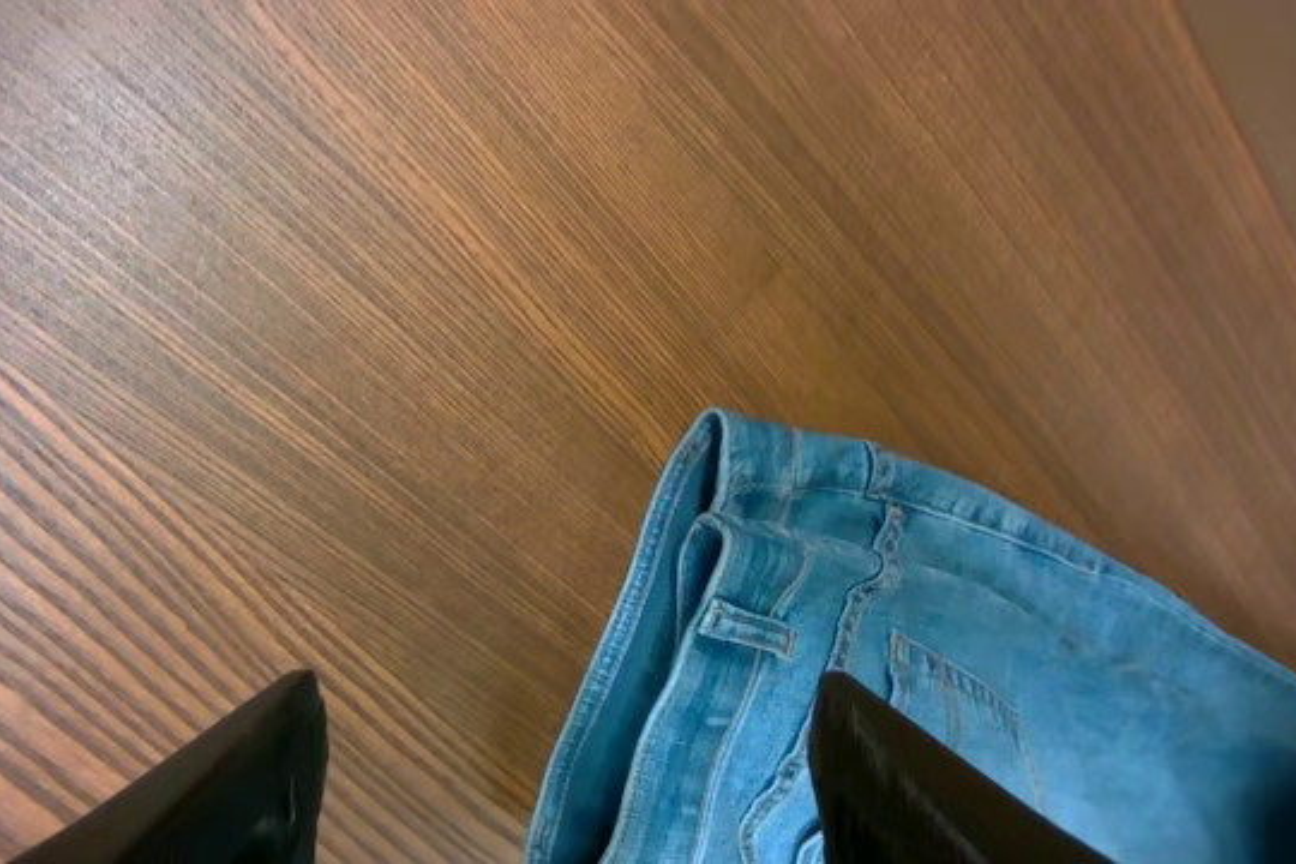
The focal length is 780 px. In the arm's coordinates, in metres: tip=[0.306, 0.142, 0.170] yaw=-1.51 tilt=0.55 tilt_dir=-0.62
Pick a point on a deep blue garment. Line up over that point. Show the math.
Deep blue garment: pixel (831, 560)
Going straight down, the gripper lands at: (379, 511)
Gap right in the image ~ 0.176 m
Gap up in the image ~ -0.026 m
Image right, in the arm's axes = (cos(yaw), sin(yaw)) = (cos(-1.51), sin(-1.51)) = (0.061, -0.998)
Image up, in the arm's axes = (-sin(yaw), cos(yaw)) = (0.998, 0.061)
Move = gap right * image right + gap up * image up = 0.176 * (0.061, -0.998) + (-0.026) * (0.998, 0.061) = (-0.015, -0.177) m
Target = tip + move = (0.306, 0.142) + (-0.015, -0.177) = (0.291, -0.035) m
Length of the move = sqrt((-0.015)**2 + (-0.177)**2) = 0.178 m
Lined up already (within 0.02 m)? 0.178 >= 0.02, so no
